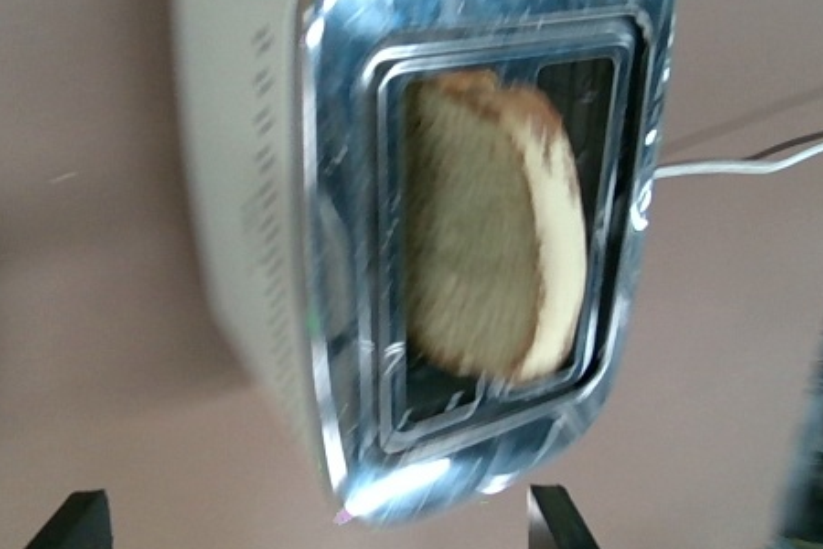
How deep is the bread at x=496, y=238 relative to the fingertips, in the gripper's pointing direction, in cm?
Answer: 6.2
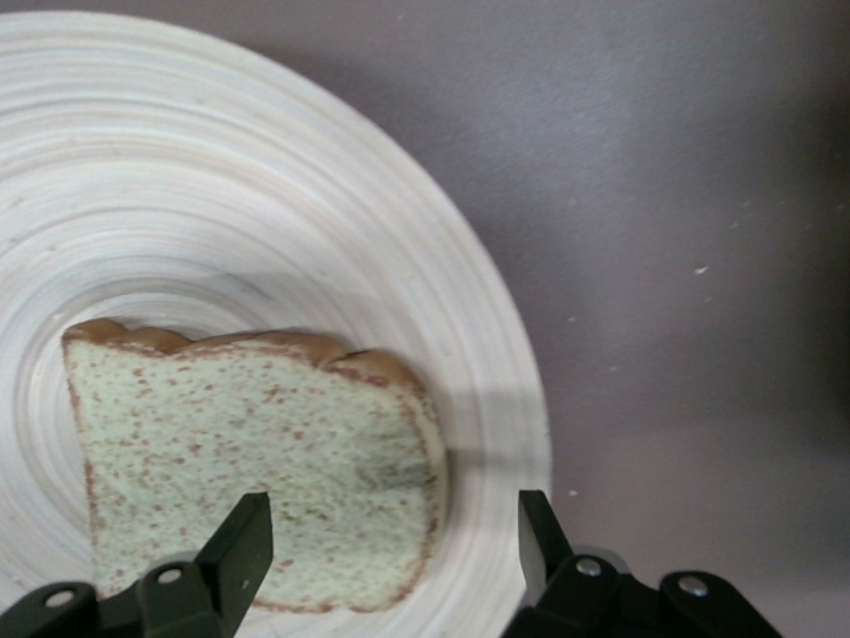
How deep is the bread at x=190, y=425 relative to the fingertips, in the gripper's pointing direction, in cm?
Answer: 2.4
